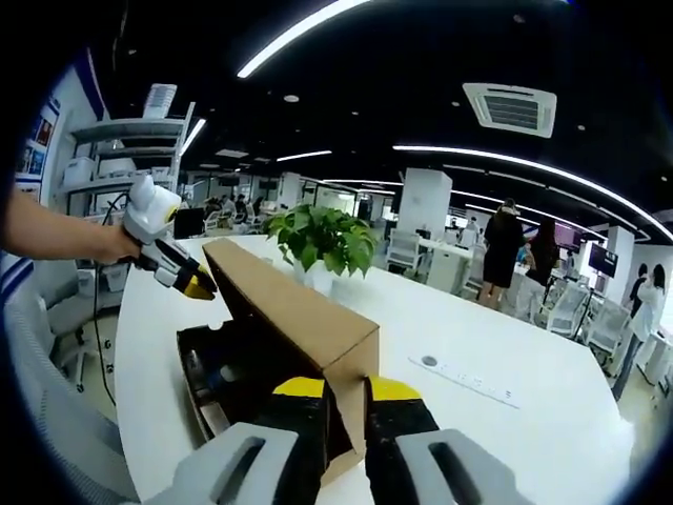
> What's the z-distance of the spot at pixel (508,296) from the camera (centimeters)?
~223.7 centimeters.
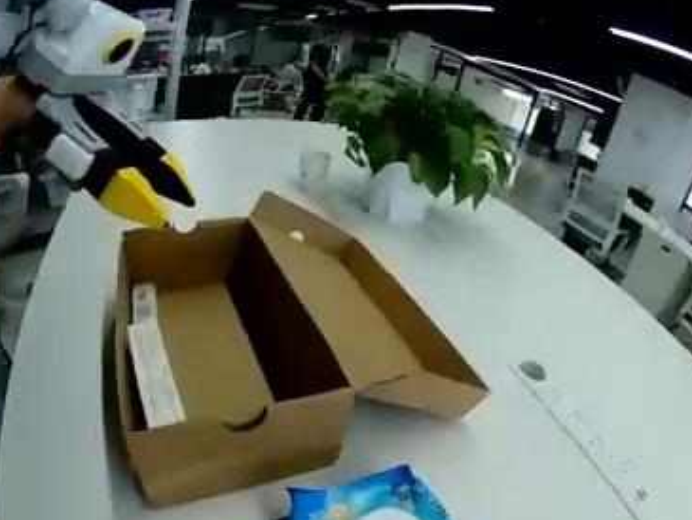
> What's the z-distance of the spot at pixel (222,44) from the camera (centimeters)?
~552.8 centimeters.
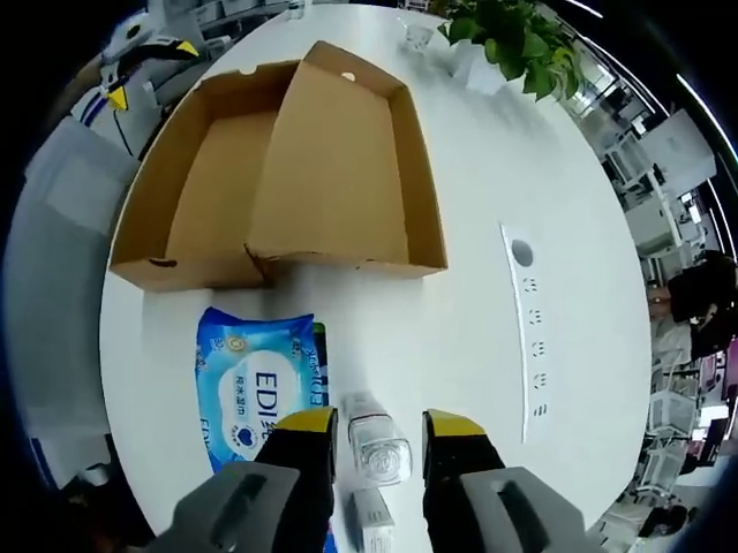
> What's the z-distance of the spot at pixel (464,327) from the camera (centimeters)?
~25.0 centimeters.
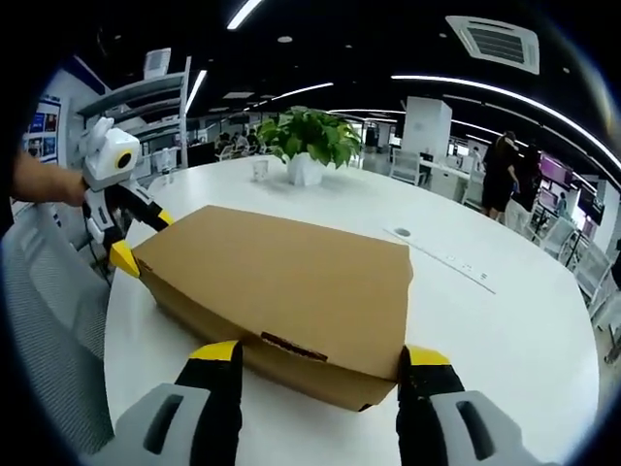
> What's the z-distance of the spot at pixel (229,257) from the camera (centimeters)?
~15.8 centimeters.
